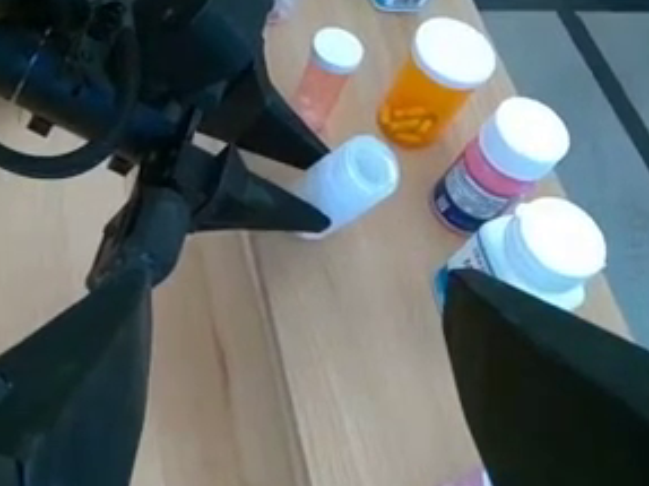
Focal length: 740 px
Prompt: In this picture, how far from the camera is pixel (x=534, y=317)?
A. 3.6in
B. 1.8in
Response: A.

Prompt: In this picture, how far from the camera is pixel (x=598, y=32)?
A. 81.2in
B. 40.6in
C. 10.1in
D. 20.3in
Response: A.

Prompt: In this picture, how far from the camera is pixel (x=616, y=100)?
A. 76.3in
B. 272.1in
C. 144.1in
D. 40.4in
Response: A.

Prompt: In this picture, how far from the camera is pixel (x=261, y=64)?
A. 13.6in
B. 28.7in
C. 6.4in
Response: A.

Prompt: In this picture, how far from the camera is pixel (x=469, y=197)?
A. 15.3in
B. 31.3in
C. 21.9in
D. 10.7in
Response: A.

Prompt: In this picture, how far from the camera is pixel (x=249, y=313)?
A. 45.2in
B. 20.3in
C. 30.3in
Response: B.

